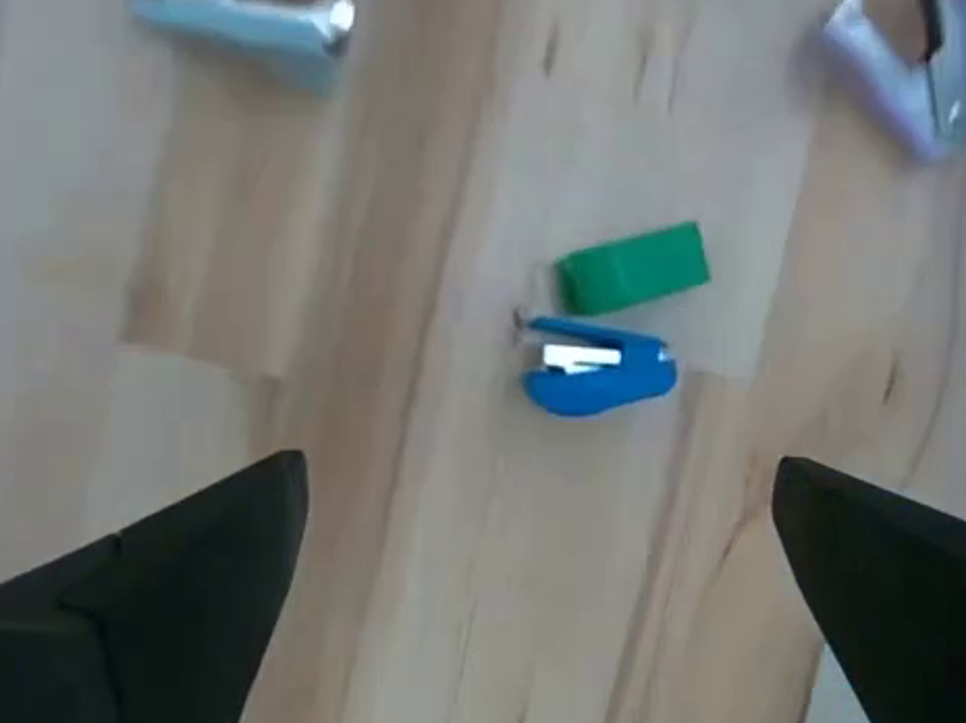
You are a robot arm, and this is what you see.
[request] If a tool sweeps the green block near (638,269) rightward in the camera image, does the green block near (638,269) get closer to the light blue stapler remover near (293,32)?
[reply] no
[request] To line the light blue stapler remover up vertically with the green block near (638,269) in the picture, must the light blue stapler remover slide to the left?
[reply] no
